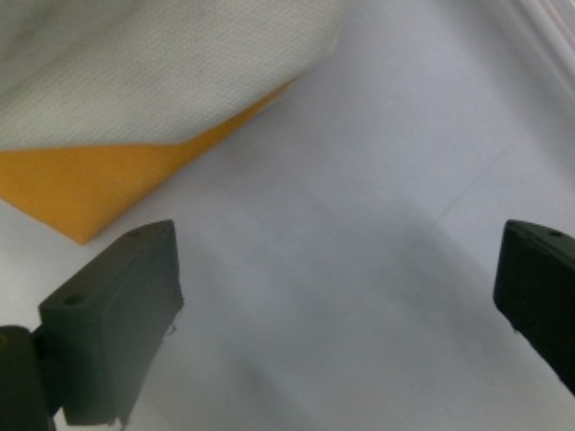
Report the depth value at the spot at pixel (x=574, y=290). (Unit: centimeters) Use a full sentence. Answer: The spot at pixel (x=574, y=290) is at a depth of 7 cm.
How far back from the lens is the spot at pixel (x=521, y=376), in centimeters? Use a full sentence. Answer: From where the picture was taken, the spot at pixel (x=521, y=376) is about 14 cm away.
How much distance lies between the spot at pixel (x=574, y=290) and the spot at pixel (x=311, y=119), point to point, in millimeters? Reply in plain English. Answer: Straight-line distance, the spot at pixel (x=574, y=290) to the spot at pixel (x=311, y=119): 89 mm.
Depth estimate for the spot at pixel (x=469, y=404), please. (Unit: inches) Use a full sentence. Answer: The camera sees the spot at pixel (x=469, y=404) at a depth of 5 in.
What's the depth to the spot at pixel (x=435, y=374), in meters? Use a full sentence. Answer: The camera is separated from the spot at pixel (x=435, y=374) by 0.14 m.
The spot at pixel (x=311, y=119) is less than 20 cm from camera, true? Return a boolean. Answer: True
